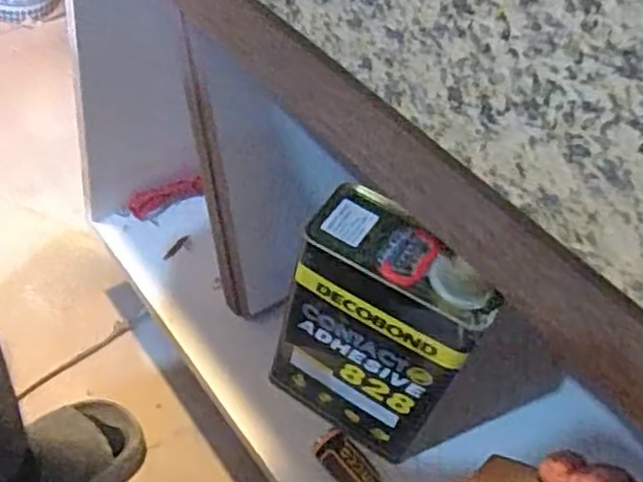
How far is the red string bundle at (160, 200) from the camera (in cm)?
92.3
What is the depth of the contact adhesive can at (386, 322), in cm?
68.6
